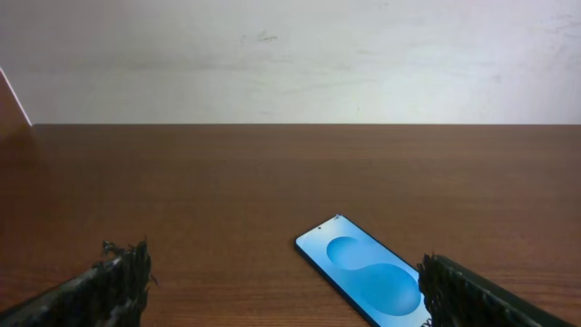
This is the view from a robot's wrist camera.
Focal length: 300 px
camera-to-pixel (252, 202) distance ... 0.403 meters
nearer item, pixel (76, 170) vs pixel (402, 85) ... Pixel (76, 170)
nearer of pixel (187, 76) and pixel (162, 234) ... Pixel (162, 234)
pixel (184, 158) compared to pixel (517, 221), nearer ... Pixel (517, 221)
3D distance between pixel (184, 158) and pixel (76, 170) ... 0.169 meters
